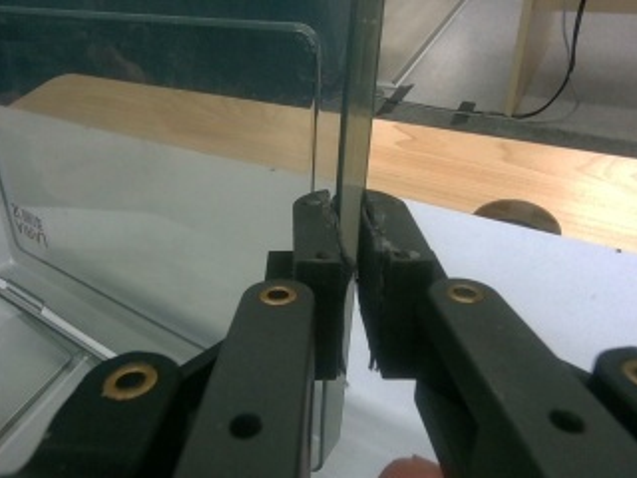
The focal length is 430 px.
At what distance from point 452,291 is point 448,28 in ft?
7.279

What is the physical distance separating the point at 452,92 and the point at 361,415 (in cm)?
164.9

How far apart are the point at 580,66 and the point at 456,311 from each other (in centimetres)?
189.3

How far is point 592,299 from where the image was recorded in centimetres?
19.2

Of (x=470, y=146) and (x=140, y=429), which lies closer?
(x=140, y=429)

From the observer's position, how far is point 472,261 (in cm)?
21.6

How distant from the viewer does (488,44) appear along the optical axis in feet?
5.941

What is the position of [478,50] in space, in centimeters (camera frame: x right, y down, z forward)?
(66.5, -78.1, 179.4)

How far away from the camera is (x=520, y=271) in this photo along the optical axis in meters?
0.208

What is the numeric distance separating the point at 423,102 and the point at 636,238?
1.485 m

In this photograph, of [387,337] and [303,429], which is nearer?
[303,429]

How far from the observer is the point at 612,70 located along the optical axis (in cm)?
153.2

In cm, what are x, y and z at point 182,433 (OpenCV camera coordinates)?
(-1.9, 2.7, 6.0)

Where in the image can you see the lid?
(140,168)

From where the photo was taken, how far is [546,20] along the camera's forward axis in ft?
4.633

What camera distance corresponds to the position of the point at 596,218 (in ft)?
0.815

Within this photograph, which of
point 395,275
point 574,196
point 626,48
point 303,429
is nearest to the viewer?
point 303,429

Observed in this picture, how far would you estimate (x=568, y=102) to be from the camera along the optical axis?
145.6cm
